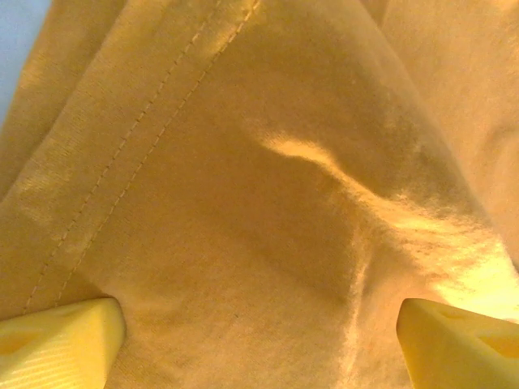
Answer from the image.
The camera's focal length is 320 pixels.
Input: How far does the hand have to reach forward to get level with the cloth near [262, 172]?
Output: Around 1.8 cm.
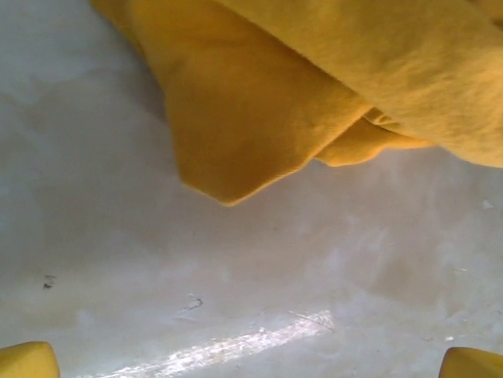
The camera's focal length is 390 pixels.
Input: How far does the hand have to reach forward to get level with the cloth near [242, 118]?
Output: Around 5.7 cm.
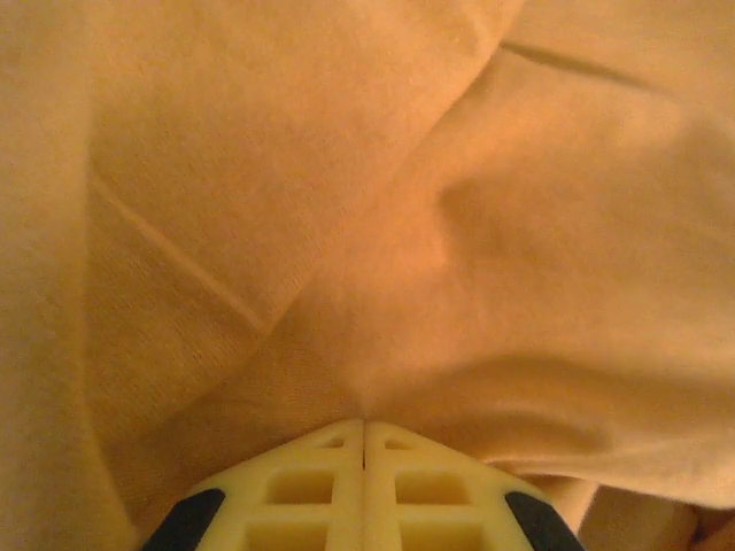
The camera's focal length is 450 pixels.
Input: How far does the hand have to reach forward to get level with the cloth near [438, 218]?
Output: Around 2.3 cm.
